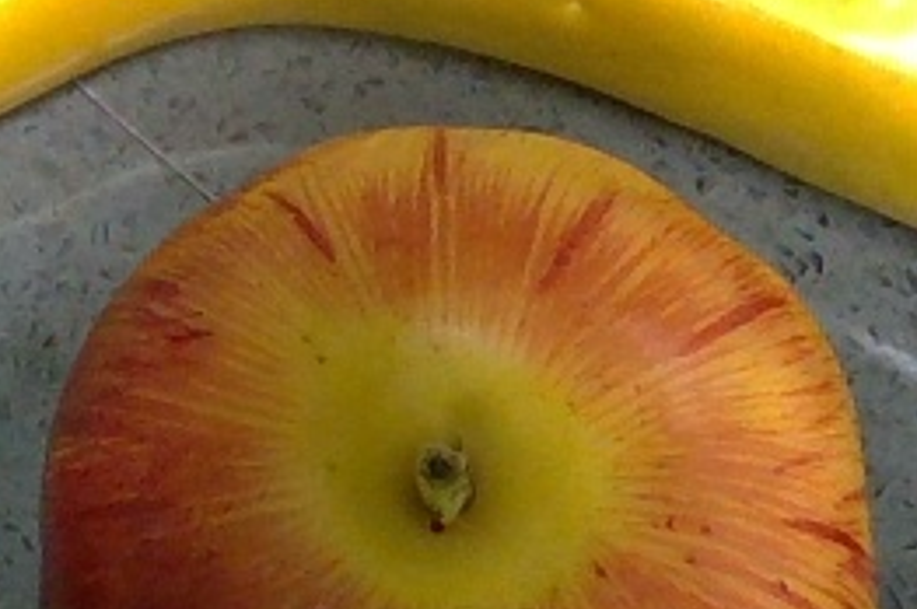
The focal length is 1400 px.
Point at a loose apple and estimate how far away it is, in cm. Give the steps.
Position in the image: (453, 558)
Edge pixels: (43, 558), (869, 558)
Apparent size = 869 − 43 = 826 px
Real size ≈ 5.9 cm
Distance from the camera = focal length × real size / apparent size = 1400 × 5.9 / 826 = 10.0 cm
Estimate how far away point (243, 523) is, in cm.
9.7
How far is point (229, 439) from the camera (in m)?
0.100
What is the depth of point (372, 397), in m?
0.102
